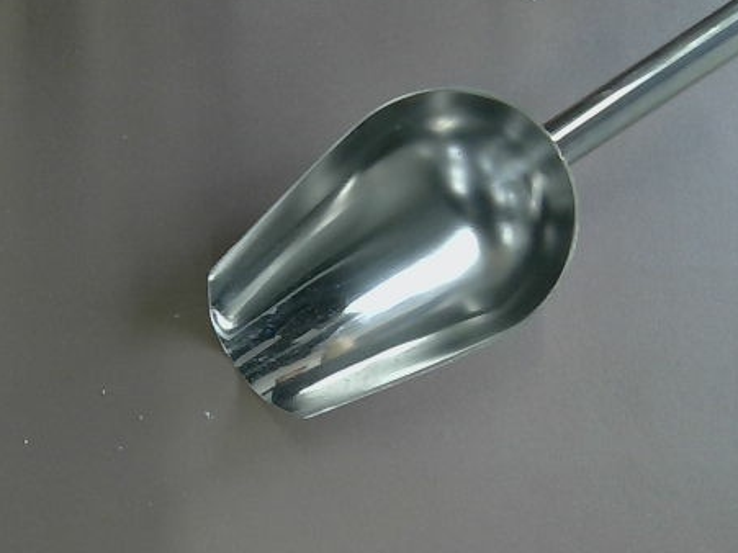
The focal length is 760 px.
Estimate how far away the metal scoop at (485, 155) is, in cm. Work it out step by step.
Physical size ≈ 8.2 cm
Edge pixels: (434, 90), (567, 260)
Size in pixels = √((567 − 434)² + (260 − 90)²) = 216 px
Depth = focal length × physical size ÷ size in pixels = 760 × 8.2 ÷ 216 = 28.9 cm
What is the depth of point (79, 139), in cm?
31.3
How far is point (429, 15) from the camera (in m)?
0.320
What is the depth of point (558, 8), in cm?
32.3
